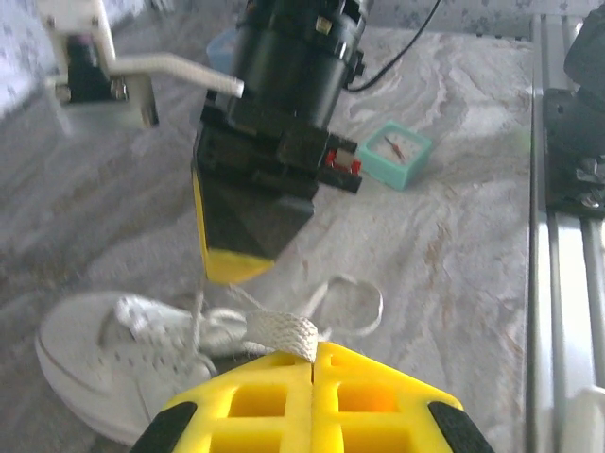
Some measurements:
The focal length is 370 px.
(1) After a left-right flip of the picture, where would the teal square clock sit relative to the white sneaker: left or right? Return JSON.
Solution: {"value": "left"}
(2) With the camera turned upside down around its lens axis, which side of the teal square clock would the white sneaker be on, left or right? Return JSON.
Solution: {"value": "right"}
(3) If someone wrongly assumed the teal square clock and the white sneaker were equally far from the camera, would they overestimate or underestimate how big the teal square clock is compared with the white sneaker? Return JSON.
Solution: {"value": "underestimate"}
(4) If each object's y is its pixel distance from the top edge of the image, which is nearer zero, the white sneaker or the teal square clock? Return JSON.
Solution: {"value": "the teal square clock"}
